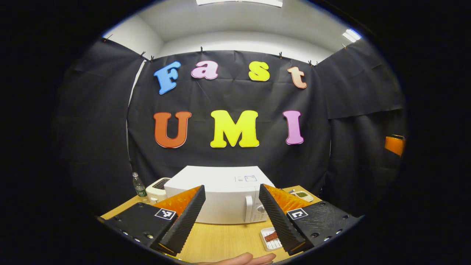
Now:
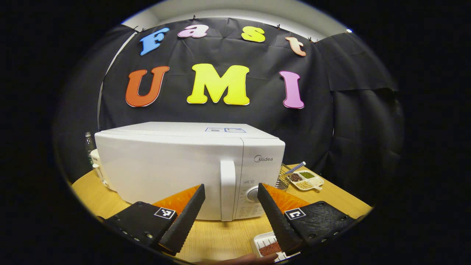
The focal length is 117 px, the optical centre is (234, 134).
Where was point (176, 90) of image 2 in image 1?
[199, 135]
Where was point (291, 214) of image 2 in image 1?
on the gripper
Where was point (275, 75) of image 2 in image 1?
[279, 116]
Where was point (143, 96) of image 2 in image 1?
[172, 139]
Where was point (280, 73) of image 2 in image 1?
[283, 113]
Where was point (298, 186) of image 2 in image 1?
hidden
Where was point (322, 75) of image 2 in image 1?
[321, 104]
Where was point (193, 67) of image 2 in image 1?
[212, 113]
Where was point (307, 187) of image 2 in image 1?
hidden
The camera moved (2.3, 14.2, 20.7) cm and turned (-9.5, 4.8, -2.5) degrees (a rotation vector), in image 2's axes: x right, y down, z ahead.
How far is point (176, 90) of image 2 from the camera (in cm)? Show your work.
Same point in image 1: (199, 135)
Lens distortion: too large to triangulate
Estimated depth ~ 55.0 cm
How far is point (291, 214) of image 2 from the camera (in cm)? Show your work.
Same point in image 1: it moves with the camera, so can't triangulate
Estimated depth ~ 6.3 cm
